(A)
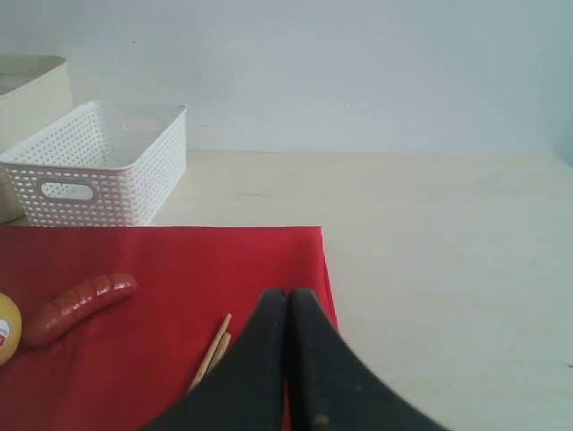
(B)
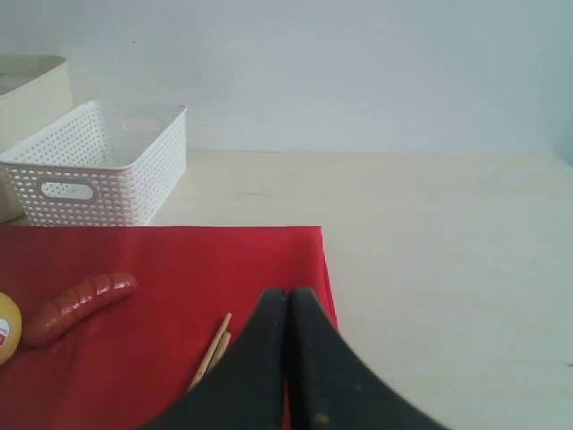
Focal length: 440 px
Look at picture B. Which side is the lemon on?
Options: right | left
left
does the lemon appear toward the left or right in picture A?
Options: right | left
left
